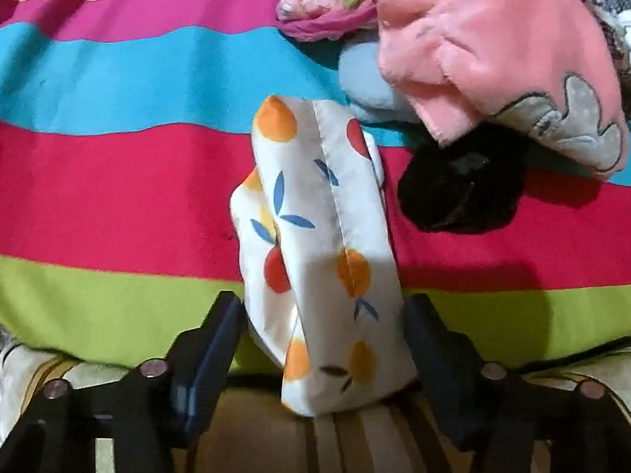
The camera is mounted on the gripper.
### Exceeds 10 centimetres in width: the fruit-print pouch at <321, 244>?
No

### Checking: how far is the striped desk at <84, 175> from my camera right now (cm)?
From the lens, the striped desk at <84, 175> is about 12.6 centimetres away.

### What's the camera depth reading for the fruit-print pouch at <321, 244> (cm)?
The fruit-print pouch at <321, 244> has a depth from the camera of 10.5 centimetres.

